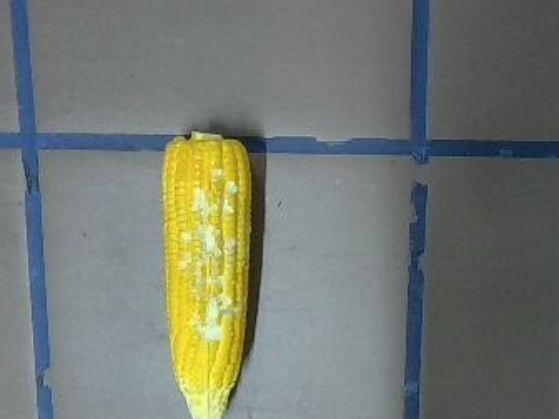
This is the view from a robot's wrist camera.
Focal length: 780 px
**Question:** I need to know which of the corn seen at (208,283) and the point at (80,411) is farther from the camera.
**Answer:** The point at (80,411), it's more distant.

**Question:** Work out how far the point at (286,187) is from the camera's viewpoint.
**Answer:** 48.7 cm from the camera.

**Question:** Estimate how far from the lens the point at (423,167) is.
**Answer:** It's roughly 47.5 cm from the lens.

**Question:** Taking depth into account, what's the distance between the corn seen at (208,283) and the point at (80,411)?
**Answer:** Looks like 15.0 cm.

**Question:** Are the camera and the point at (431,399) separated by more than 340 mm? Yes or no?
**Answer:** yes

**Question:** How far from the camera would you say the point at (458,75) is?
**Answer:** 46.3 cm.

